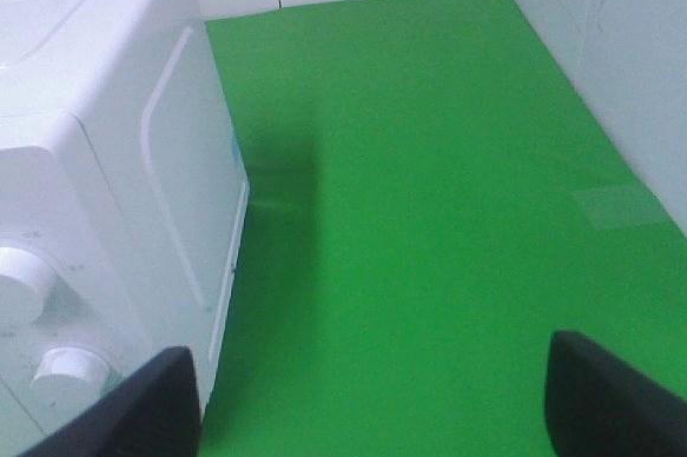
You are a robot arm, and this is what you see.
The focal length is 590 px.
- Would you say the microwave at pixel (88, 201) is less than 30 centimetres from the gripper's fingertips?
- yes
